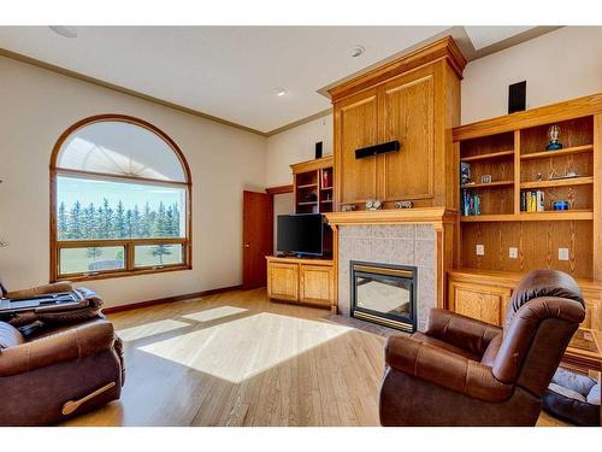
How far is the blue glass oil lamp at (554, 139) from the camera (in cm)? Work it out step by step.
Endpoints: (554, 125), (554, 150)
True size ≈ 26.0 cm
Size in the image = 150 - 125 = 25 px
Focal length ≈ 280 px
Depth = focal length * true size / size in the image = 280 * 26.0 / 25 = 291.2 cm
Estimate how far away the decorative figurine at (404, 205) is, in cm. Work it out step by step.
Endpoints: (395, 204), (413, 204)
True size ≈ 22.7 cm
Size in the image = 413 - 395 = 18 px
Depth = focal length * true size / size in the image = 280 * 22.7 / 18 = 353.1 cm
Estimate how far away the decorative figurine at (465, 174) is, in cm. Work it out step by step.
Endpoints: (463, 161), (464, 185)
True size ≈ 28.9 cm
Size in the image = sqrt((464 - 463)^2 + (185 - 161)^2) = 24 px
Depth = focal length * true size / size in the image = 280 * 28.9 / 24 = 337.2 cm
